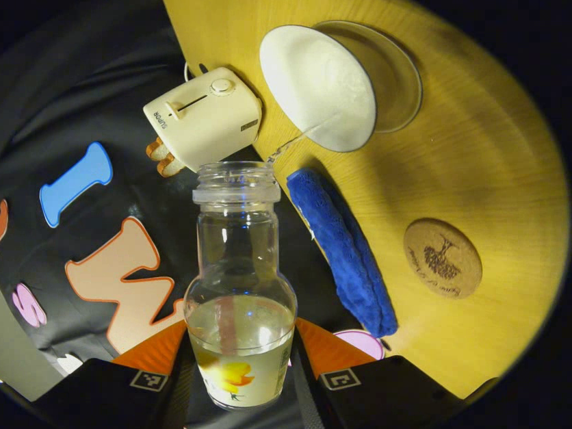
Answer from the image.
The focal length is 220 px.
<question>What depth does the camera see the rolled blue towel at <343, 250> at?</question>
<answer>0.294 m</answer>
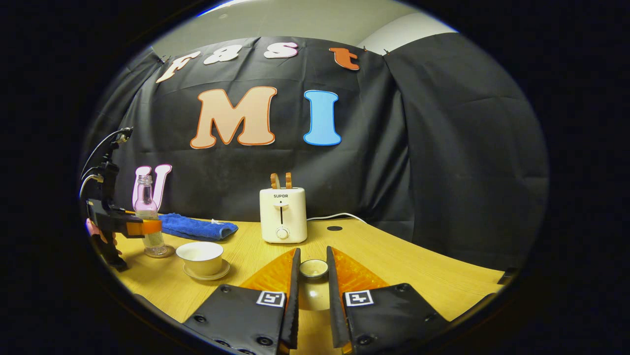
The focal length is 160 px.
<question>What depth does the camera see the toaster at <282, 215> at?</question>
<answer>0.430 m</answer>
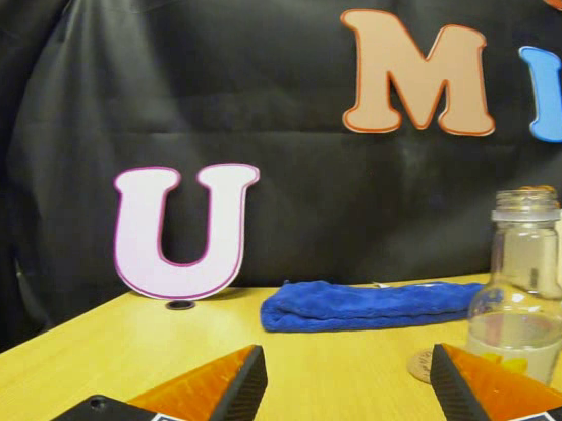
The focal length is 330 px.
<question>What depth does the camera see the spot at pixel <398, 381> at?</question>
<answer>0.251 m</answer>
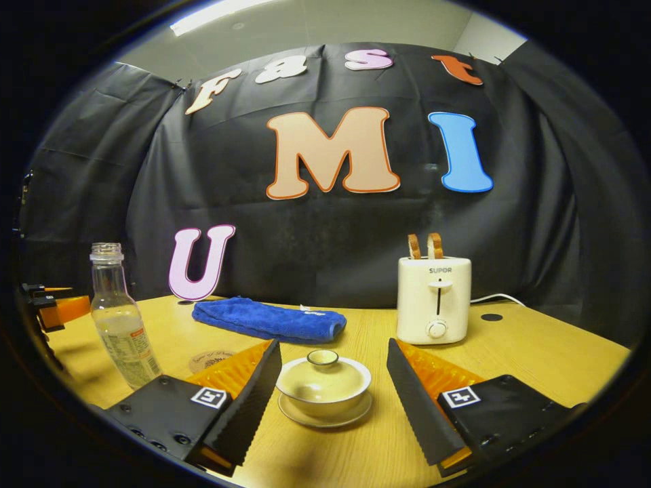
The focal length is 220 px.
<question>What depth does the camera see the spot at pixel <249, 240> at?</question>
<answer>0.702 m</answer>
